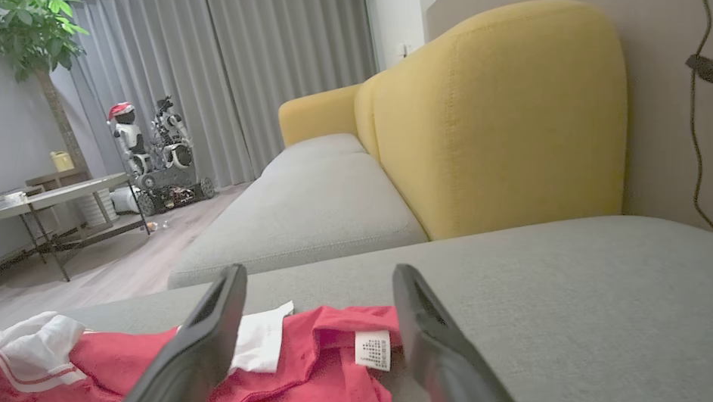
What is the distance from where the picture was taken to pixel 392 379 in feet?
0.927

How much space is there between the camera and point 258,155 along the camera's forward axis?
386.0 cm

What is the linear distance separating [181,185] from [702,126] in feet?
11.568

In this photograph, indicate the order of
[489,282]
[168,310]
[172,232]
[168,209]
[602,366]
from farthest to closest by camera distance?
[168,209], [172,232], [168,310], [489,282], [602,366]

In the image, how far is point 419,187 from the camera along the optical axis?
82.3 centimetres

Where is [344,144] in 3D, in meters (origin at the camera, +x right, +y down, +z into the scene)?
(-0.073, -0.316, 2.195)

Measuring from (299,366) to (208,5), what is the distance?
3.991 metres

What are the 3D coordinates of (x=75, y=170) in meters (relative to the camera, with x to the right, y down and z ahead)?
(-2.248, -0.256, 2.791)

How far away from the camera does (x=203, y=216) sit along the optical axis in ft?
8.810

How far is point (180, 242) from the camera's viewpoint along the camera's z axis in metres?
2.150

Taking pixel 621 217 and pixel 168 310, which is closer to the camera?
pixel 168 310

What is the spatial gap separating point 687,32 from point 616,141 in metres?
0.172

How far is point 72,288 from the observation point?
1711 mm

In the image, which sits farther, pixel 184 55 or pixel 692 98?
pixel 184 55

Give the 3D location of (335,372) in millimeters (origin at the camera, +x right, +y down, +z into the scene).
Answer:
(-16, 138, 288)

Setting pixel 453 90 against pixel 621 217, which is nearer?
pixel 621 217

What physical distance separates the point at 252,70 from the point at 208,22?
58.3 cm

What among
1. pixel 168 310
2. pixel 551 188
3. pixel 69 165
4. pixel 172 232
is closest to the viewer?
pixel 168 310

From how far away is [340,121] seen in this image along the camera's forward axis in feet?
9.677

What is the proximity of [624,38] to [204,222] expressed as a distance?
244.2cm

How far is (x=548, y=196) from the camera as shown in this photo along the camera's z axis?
665mm

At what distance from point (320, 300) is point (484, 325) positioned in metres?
0.172

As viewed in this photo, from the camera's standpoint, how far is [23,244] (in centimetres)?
219.5
